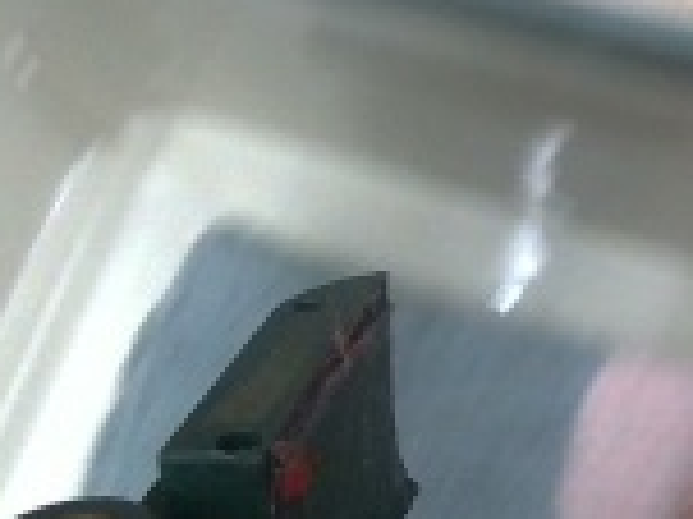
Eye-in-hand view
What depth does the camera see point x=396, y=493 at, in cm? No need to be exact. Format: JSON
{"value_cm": 10}
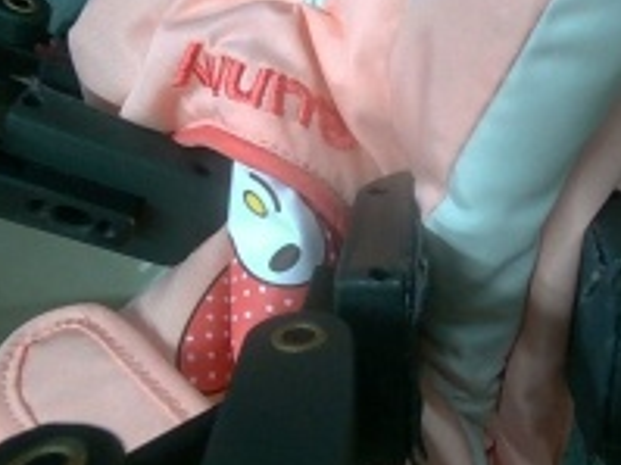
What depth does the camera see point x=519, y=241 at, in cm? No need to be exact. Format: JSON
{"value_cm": 8}
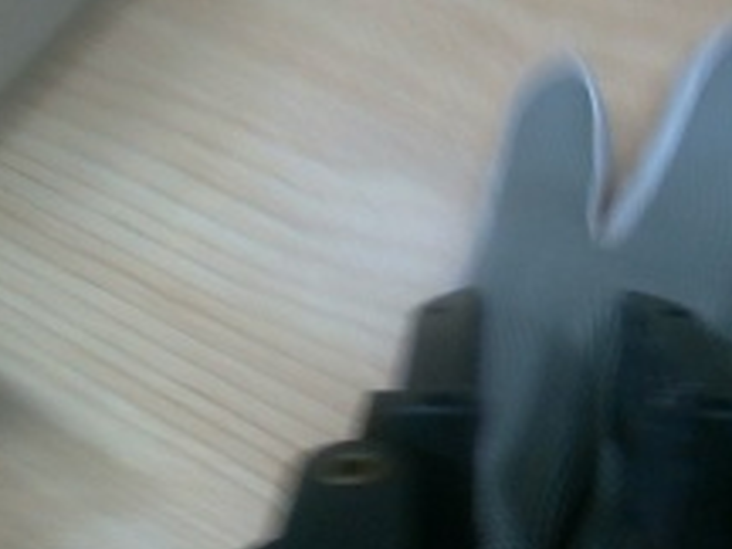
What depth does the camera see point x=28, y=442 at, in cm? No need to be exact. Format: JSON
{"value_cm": 17}
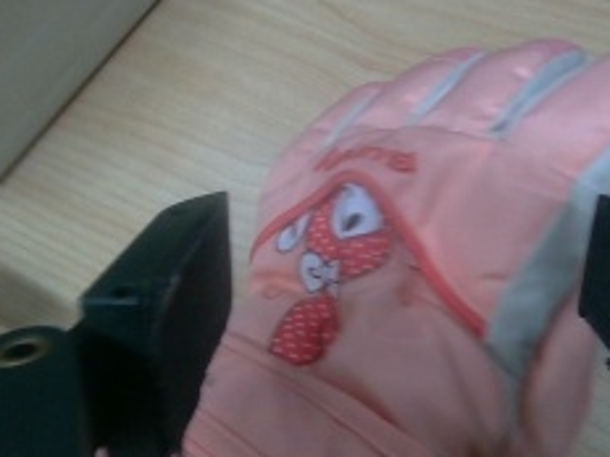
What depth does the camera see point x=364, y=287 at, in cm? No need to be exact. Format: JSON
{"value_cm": 12}
